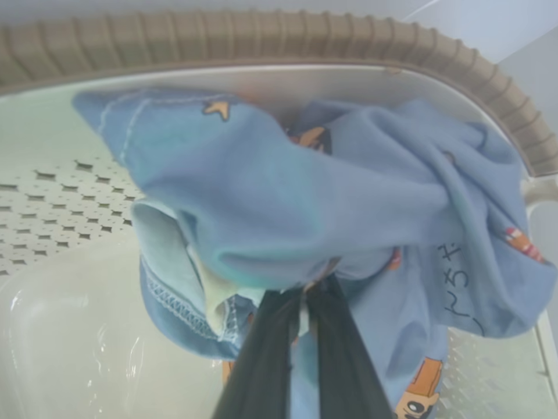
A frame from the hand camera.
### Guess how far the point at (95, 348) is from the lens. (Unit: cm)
Somewhere near 18.3 centimeters.

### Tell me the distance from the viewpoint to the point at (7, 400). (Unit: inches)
Roughly 6.6 inches from the viewpoint.

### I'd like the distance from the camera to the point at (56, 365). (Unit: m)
Depth: 0.178 meters.

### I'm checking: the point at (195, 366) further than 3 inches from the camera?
Yep

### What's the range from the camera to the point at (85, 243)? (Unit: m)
0.168 meters from the camera.

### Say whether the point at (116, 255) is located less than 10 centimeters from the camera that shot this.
Nope

